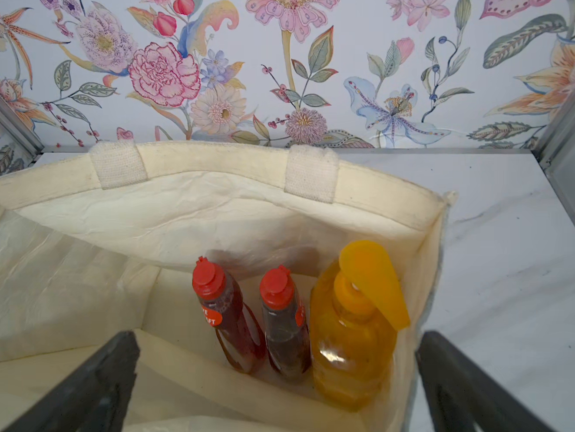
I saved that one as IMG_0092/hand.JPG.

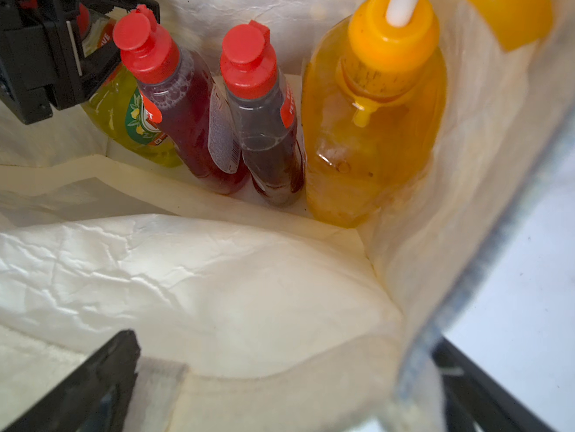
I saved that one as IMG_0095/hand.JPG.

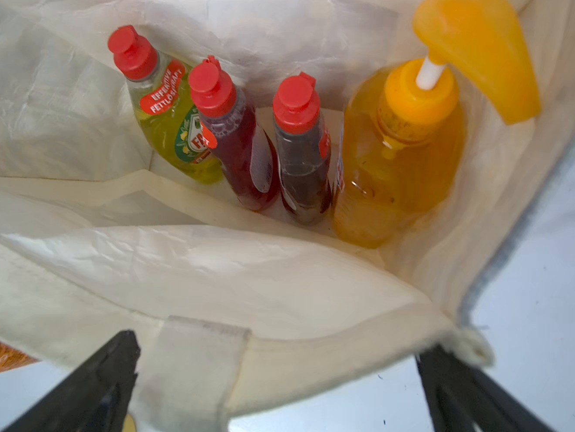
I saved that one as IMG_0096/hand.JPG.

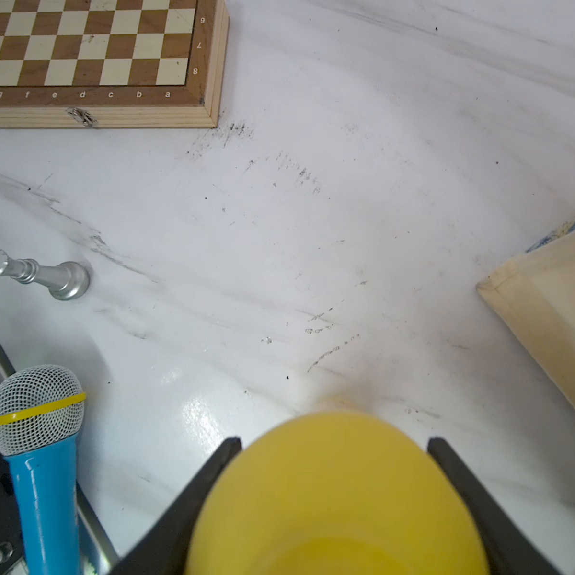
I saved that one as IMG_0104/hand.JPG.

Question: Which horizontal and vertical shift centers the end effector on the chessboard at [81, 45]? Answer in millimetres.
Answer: 230 mm left and 132 mm up

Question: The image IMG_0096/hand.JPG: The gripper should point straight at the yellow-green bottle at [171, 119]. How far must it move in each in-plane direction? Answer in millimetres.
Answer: 95 mm left and 21 mm up

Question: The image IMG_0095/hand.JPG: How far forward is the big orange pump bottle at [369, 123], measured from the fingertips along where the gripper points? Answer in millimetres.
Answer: roughly 77 mm

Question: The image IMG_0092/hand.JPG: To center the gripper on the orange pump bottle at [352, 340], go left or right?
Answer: right

